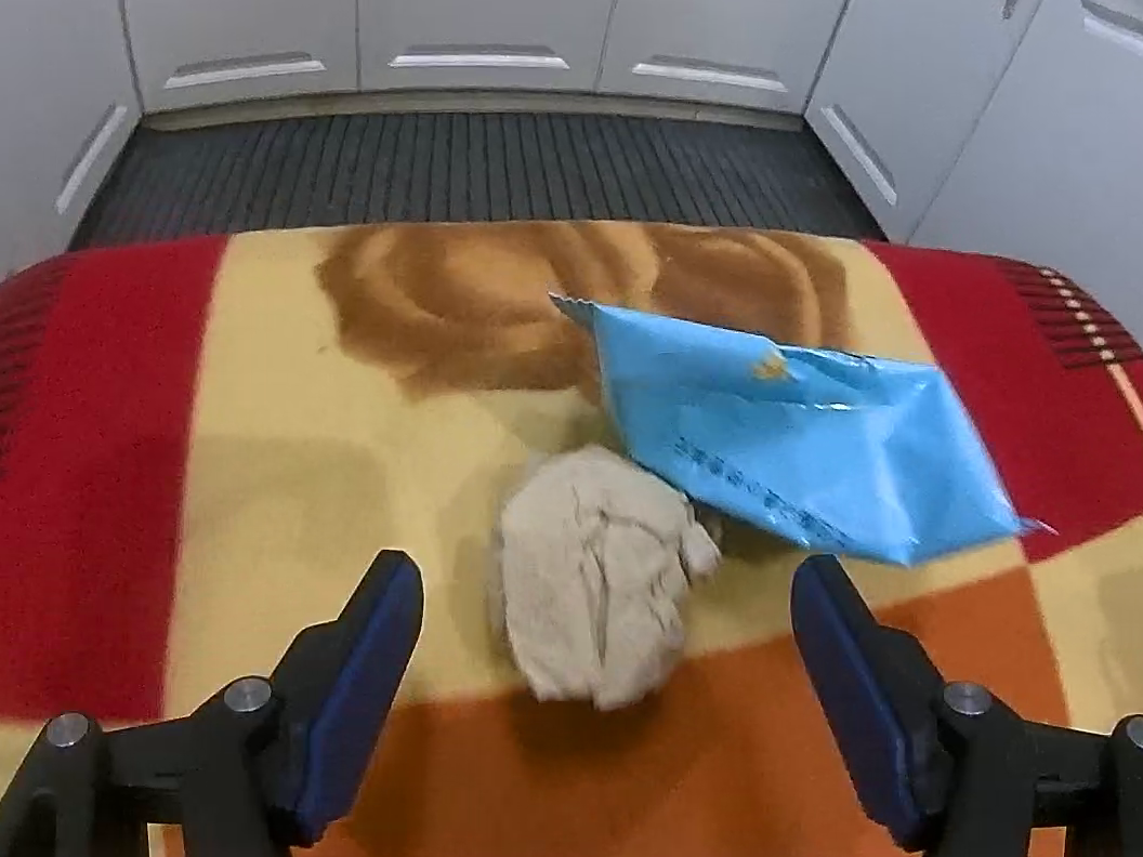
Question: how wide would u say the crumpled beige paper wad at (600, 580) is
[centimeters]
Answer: About 4.0cm, judging by the image.

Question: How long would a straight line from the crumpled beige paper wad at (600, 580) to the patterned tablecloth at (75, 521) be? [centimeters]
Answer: roughly 15.2cm

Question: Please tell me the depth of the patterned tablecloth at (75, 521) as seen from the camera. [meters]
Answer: The depth is 0.144m.

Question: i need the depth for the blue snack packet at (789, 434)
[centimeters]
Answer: Roughly 14.2cm from the viewpoint.

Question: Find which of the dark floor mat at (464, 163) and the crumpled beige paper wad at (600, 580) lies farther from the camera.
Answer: The dark floor mat is the farther one.

